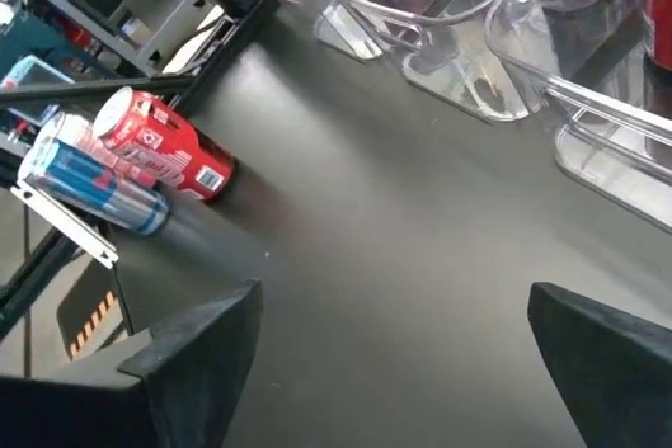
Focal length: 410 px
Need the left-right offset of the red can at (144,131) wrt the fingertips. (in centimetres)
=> Maybe 20.1 centimetres to the left.
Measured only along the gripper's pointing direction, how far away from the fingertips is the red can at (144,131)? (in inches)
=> That'd be 10.8 inches.
